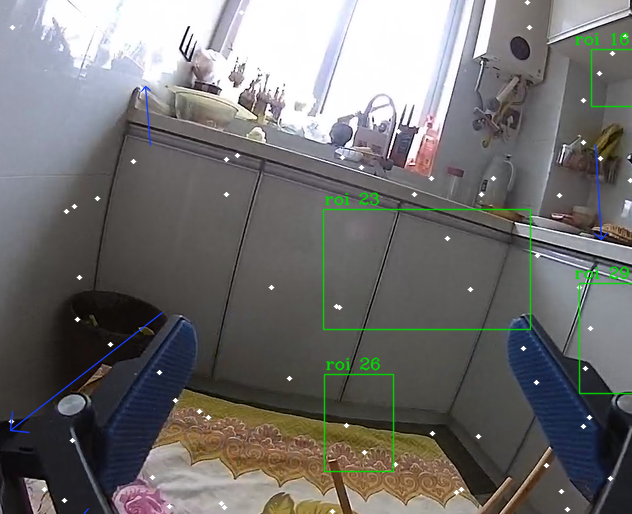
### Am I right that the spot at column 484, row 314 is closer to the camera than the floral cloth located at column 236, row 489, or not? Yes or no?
No.

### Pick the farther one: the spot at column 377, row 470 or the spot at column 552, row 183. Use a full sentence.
Between the spot at column 377, row 470 and the spot at column 552, row 183, the more distant from the lens is the spot at column 552, row 183.

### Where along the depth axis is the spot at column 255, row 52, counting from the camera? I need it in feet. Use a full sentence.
The spot at column 255, row 52 lies at roughly 5.4 feet from the camera.

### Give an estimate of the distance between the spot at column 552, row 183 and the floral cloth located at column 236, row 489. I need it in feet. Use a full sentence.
From the spot at column 552, row 183 to the floral cloth located at column 236, row 489 it is 5.2 feet.

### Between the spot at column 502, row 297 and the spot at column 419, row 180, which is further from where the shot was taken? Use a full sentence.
Measured from the camera, the farther of the spot at column 419, row 180 and the spot at column 502, row 297 is the spot at column 419, row 180.

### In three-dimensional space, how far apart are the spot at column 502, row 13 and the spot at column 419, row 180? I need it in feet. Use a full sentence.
The straight-line distance between the spot at column 502, row 13 and the spot at column 419, row 180 is 2.9 feet.

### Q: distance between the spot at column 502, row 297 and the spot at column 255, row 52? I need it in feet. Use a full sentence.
As the crow flies, the spot at column 502, row 297 to the spot at column 255, row 52 is 4.7 feet.

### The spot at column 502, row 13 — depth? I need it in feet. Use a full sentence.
The spot at column 502, row 13 appears at a camera distance of 4.7 feet.

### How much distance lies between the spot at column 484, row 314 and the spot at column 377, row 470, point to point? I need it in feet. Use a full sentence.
Going straight from the spot at column 484, row 314 to the spot at column 377, row 470 covers 2.7 feet.

